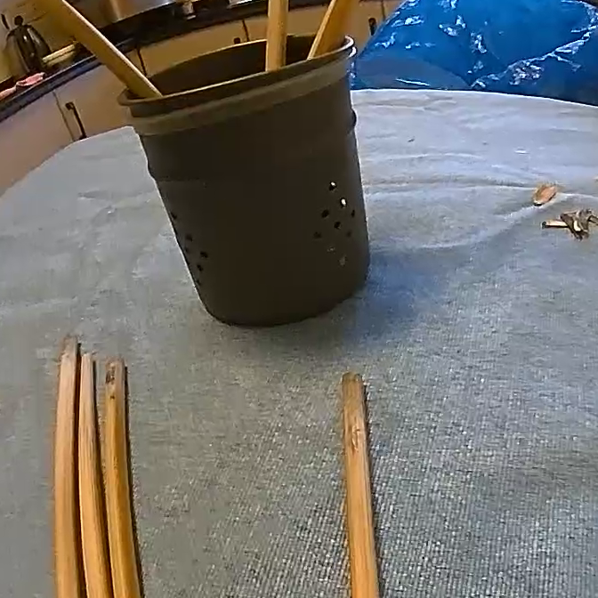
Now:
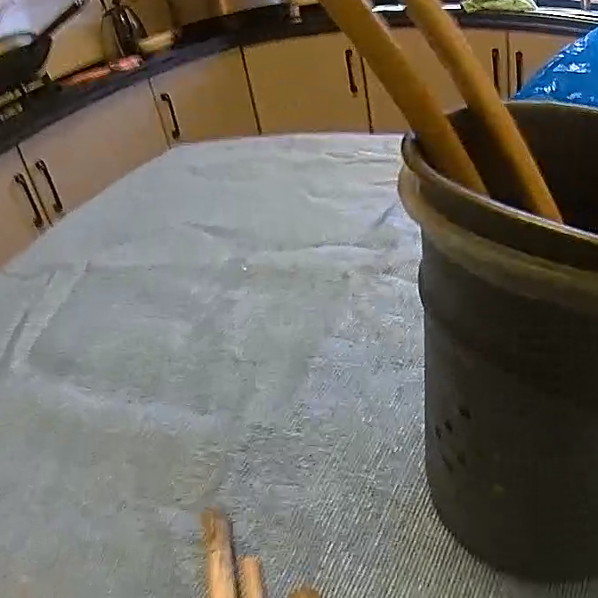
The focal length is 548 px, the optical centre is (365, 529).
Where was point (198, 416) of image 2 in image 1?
[68, 299]
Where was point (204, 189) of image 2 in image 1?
[87, 169]
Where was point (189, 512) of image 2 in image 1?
[56, 346]
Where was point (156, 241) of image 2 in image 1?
[49, 211]
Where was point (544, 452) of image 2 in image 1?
[214, 220]
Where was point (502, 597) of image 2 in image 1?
[240, 341]
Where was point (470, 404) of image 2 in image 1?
[178, 211]
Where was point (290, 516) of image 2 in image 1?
[117, 331]
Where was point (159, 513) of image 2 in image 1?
[39, 354]
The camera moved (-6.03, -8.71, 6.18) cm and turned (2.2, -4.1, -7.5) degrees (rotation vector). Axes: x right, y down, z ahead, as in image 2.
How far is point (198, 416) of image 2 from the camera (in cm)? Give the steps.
Match in image 1: (68, 299)
Lens distortion: too large to triangulate
Estimated depth ≈ 18.9 cm
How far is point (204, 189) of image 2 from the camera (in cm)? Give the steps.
Match in image 1: (87, 169)
Lens distortion: too large to triangulate
Estimated depth ≈ 32.1 cm
